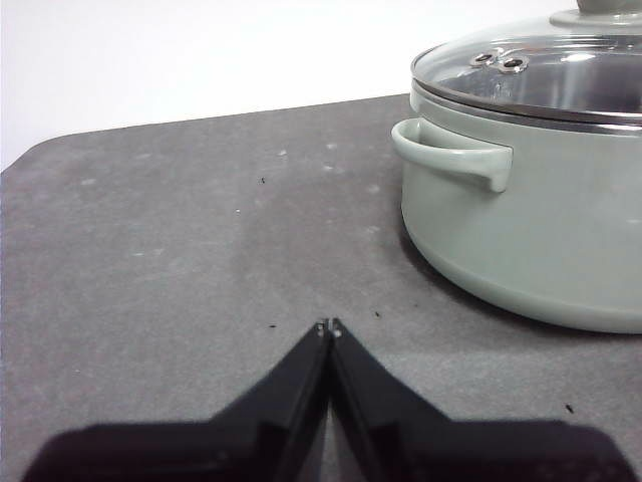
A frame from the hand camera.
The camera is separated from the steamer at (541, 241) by twenty-five centimetres.
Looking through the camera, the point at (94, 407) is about twenty-seven centimetres away.
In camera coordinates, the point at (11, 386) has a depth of twenty-eight centimetres.
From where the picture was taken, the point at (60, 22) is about sixty-five centimetres away.
